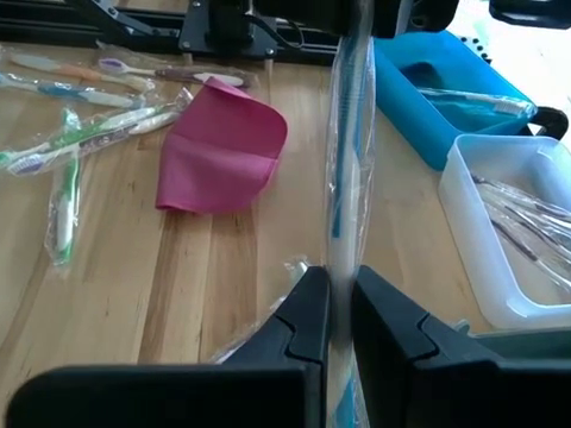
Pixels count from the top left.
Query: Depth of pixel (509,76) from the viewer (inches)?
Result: Maybe 22.7 inches.
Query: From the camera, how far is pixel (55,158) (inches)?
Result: 15.4 inches or so.
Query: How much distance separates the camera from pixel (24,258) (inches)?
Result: It's roughly 13.2 inches from the lens.
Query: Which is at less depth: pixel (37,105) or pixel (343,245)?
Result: Pretty sure it's pixel (343,245).
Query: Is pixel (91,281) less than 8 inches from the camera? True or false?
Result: false
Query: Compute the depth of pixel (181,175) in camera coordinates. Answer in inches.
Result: Depth: 14.7 inches.
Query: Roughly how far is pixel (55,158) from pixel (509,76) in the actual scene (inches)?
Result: Estimated: 24.6 inches.
